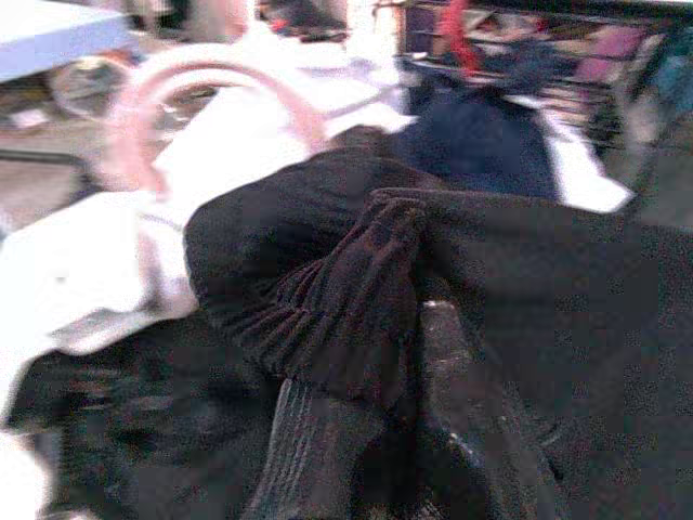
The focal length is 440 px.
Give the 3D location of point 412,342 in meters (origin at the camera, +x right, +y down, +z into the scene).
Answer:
(0.010, 0.013, 0.065)

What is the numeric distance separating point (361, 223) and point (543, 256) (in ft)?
0.16

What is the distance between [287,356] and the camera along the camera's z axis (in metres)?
0.06

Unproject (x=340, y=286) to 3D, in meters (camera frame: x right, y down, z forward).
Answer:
(-0.001, 0.005, 0.066)

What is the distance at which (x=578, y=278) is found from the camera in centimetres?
10.2

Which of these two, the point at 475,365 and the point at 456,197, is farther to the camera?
the point at 456,197

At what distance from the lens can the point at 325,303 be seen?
2.55 inches

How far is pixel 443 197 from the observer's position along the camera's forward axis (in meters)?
0.09

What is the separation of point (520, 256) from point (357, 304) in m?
0.05

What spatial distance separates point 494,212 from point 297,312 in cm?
5.0

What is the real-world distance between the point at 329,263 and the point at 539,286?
0.06m

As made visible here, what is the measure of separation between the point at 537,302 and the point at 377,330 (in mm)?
57

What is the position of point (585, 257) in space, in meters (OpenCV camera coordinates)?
(0.055, 0.000, 0.100)

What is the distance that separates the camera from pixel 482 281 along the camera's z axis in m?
0.10

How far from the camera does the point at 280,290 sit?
0.238ft

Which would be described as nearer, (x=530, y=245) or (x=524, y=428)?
(x=524, y=428)

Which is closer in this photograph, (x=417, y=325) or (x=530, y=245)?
(x=417, y=325)

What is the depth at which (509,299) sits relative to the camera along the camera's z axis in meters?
0.10

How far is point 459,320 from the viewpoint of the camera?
6.8cm

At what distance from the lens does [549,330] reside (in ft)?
0.35
